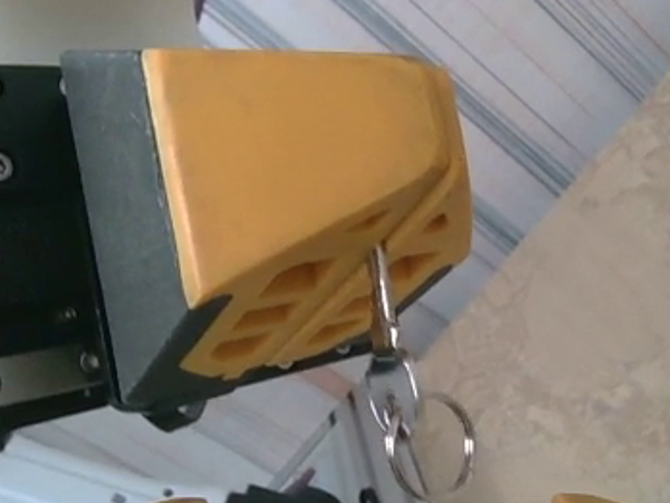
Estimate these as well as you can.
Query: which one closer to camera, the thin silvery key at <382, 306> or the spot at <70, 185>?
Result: The thin silvery key at <382, 306> is closer to the camera.
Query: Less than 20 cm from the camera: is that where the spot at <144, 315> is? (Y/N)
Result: Y.
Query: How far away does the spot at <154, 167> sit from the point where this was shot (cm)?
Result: The spot at <154, 167> sits about 10.0 cm away.
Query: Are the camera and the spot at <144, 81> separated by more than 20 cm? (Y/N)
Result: N.
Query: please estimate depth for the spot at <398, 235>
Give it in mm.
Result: Estimated at 102 mm.
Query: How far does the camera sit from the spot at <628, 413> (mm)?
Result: Depth: 445 mm.
